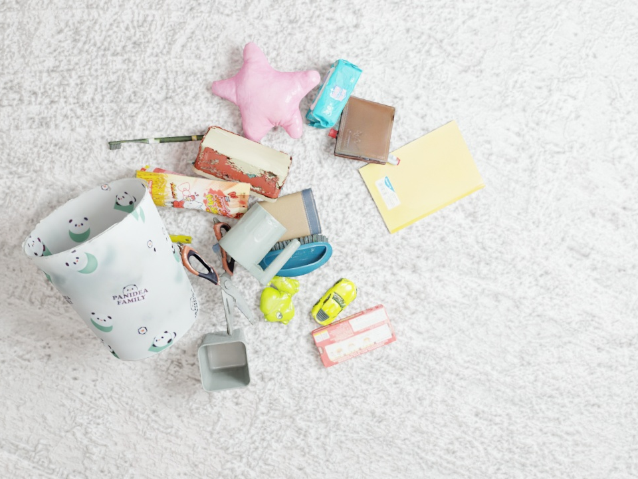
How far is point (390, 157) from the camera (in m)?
1.149
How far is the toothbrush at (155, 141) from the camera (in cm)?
115.9
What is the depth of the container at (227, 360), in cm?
115.5
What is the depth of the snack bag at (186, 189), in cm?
112.3
